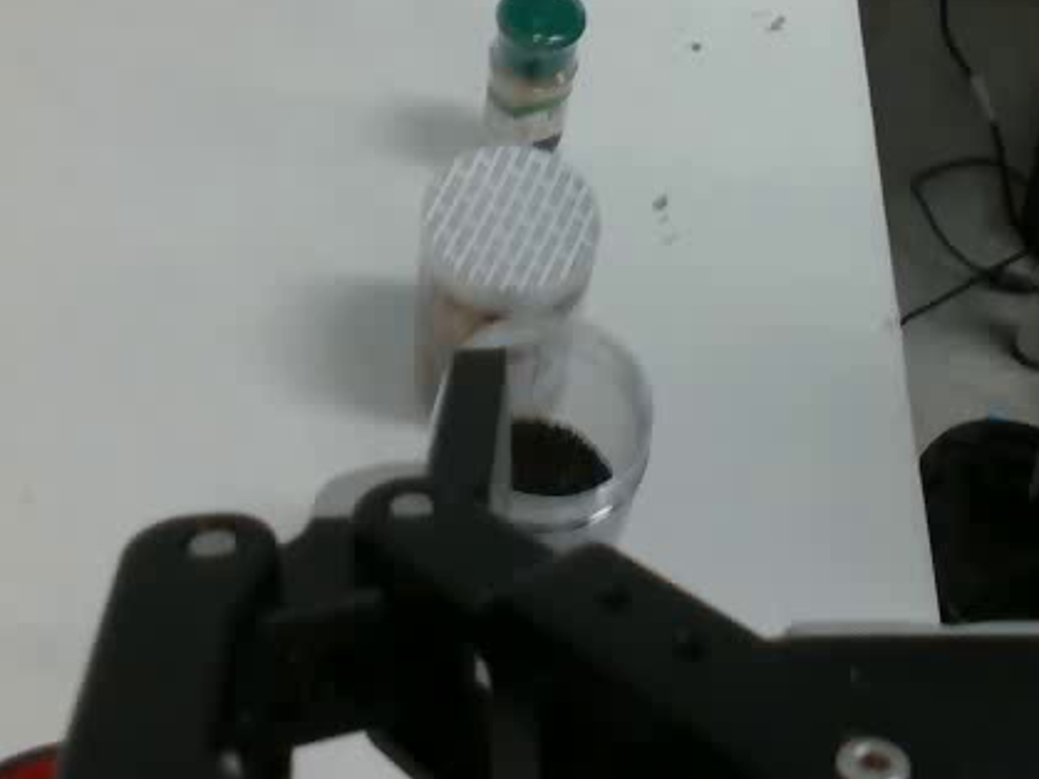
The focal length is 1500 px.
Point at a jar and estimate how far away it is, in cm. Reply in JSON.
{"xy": [539, 16], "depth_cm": 60.6}
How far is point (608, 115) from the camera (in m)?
0.712
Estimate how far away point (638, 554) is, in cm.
59.2
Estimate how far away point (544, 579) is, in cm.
12.1
